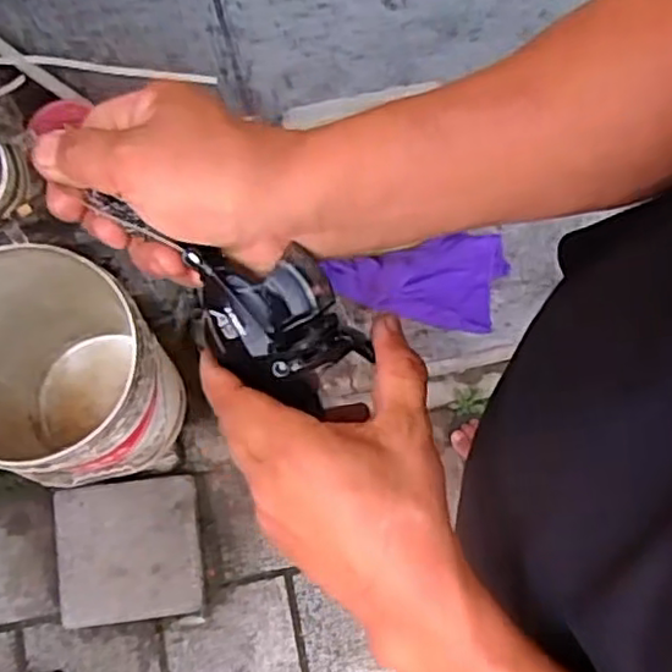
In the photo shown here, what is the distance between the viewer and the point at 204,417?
1359mm

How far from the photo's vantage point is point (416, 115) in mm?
364

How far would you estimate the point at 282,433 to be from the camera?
338mm

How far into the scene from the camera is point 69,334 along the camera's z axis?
1329 mm

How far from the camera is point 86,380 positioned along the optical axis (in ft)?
4.434

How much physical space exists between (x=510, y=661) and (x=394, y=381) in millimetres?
145

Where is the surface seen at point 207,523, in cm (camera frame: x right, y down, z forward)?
(-23.6, 34.8, 133.7)

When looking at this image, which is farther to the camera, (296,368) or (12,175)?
(12,175)

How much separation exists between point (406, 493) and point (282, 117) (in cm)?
96.4

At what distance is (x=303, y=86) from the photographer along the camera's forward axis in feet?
3.790

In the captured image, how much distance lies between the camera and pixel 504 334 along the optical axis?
130.6 centimetres

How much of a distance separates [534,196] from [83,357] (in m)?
1.118

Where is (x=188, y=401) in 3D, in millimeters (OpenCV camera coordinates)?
(-261, 124, 1338)

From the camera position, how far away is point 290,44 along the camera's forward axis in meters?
1.077

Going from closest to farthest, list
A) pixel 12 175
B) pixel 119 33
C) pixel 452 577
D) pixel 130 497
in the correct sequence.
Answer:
pixel 452 577, pixel 12 175, pixel 119 33, pixel 130 497

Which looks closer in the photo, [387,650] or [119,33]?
[387,650]

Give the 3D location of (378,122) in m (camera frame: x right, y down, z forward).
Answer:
(0.020, -0.094, 0.362)

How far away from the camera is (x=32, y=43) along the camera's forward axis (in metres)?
0.992

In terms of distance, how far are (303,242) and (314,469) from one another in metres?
0.114

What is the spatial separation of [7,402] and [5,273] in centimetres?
25.9

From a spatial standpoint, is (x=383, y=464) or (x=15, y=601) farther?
(x=15, y=601)

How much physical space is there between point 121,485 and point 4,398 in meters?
0.235

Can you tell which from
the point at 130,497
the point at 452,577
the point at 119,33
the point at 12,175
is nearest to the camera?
the point at 452,577
